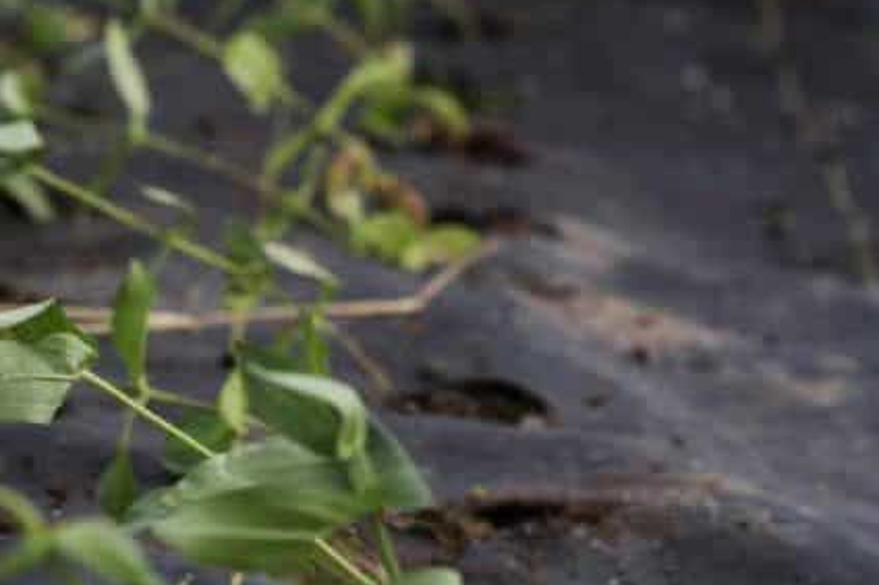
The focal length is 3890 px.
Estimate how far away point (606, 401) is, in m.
1.59
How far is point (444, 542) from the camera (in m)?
1.44
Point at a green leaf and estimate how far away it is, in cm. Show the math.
Pixel: (253, 509)
Endpoints: (129, 519), (370, 503)
Size in the image = √((370 − 129)² + (519 − 503)²) = 242 px
True size ≈ 6.6 cm
Distance from the camera = focal length × true size / size in the image = 3890 × 6.6 / 242 = 106.1 cm
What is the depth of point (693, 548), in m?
1.46
